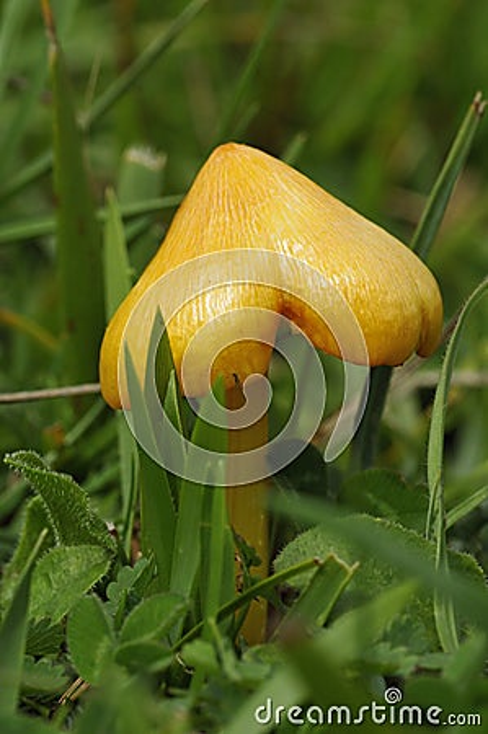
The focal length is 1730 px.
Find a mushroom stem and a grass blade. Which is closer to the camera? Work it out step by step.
Mushroom stem: pixel (248, 509), depth ≈ 24.3 cm
Grass blade: pixel (319, 594), depth ≈ 21.5 cm
Comparison: 21.5 < 24.3
Closer: grass blade
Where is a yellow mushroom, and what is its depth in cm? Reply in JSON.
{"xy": [271, 286], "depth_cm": 22.2}
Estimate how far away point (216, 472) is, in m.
0.215
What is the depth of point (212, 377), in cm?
22.1
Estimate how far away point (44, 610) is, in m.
0.224
